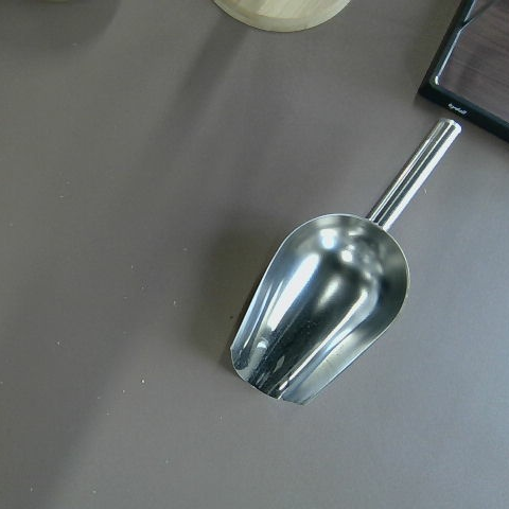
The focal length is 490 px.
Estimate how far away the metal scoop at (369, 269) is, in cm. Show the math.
True span ≈ 8.5 cm
Edge pixels: (316, 219), (403, 301)
Apparent span = √((403 − 316)² + (301 − 219)²) = 120 px
Distance from the camera = focal length × true span / apparent span = 490 × 8.5 / 120 = 34.7 cm
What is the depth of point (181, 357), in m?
0.376
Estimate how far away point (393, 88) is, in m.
0.413
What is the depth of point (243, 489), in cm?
36.7
